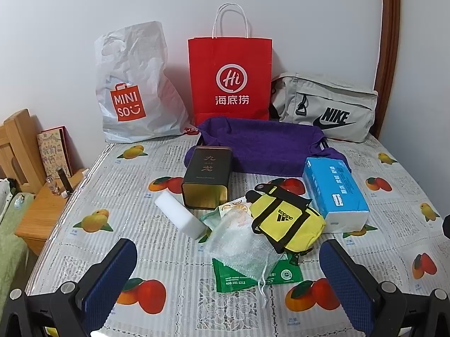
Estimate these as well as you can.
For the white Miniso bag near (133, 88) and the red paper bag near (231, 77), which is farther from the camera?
red paper bag
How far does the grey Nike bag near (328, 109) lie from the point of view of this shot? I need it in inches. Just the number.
22.4
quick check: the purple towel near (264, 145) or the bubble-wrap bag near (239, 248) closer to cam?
bubble-wrap bag
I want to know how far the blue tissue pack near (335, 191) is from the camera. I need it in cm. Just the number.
34.5
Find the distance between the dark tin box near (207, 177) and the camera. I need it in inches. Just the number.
14.5
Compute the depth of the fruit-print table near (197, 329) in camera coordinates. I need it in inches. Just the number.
8.8
